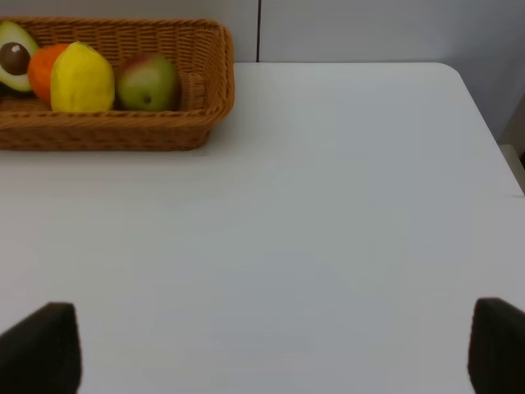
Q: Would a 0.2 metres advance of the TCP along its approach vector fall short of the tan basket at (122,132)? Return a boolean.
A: True
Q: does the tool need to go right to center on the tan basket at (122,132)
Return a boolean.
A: False
